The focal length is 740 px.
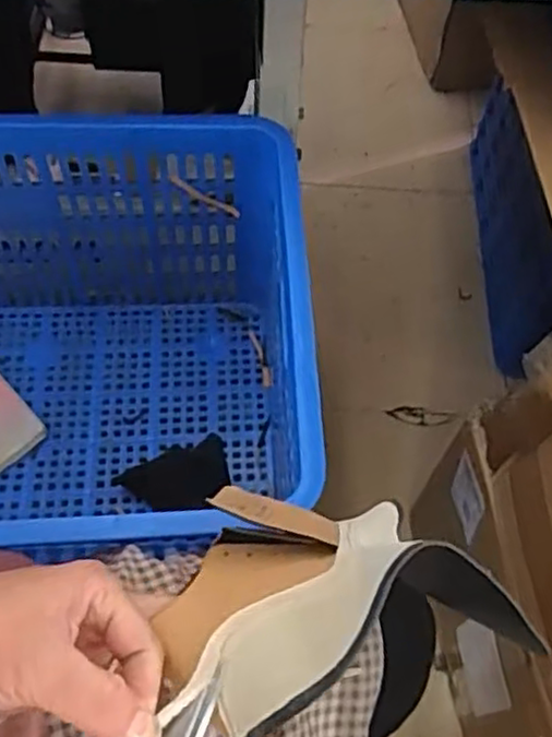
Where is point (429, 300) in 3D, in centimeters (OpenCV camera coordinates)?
(27.5, -12.1, 132.7)

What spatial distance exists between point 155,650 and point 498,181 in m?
1.22

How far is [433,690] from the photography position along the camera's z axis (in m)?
0.98

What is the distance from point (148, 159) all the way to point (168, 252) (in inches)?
5.56

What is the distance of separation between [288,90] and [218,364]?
1.073 ft

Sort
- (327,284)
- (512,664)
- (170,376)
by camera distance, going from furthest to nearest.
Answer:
1. (327,284)
2. (170,376)
3. (512,664)

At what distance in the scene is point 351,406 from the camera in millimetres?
1231

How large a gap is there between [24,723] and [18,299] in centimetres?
63.5

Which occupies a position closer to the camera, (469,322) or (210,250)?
(210,250)

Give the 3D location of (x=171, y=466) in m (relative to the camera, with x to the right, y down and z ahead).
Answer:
(-0.115, 0.109, 0.826)

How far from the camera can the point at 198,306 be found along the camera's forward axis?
94.3 centimetres

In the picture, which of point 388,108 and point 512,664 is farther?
point 388,108

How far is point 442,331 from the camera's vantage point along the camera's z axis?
1.28m

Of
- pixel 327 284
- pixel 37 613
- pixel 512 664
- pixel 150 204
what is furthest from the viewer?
pixel 327 284

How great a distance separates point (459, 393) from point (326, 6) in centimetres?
79.7

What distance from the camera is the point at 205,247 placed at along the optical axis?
0.86m

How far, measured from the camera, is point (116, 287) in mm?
941

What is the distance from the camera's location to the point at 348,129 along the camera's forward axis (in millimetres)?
1516

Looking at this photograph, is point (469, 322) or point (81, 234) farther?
point (469, 322)

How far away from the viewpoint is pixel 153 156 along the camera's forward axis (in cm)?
74.4

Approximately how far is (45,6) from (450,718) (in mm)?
1393

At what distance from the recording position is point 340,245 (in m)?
1.38

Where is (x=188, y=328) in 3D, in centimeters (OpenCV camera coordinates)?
(-11.0, -5.1, 93.4)
